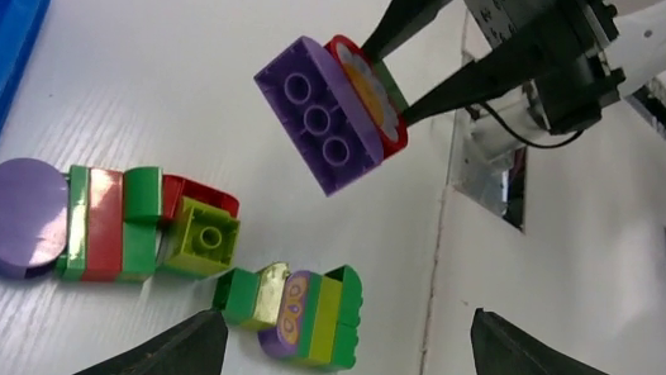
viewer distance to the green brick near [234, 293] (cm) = 33.1
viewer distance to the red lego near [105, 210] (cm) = 29.3
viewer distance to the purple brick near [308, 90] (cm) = 22.0
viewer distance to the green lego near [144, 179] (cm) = 30.2
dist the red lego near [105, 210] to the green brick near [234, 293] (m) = 0.092
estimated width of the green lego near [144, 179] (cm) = 2.4
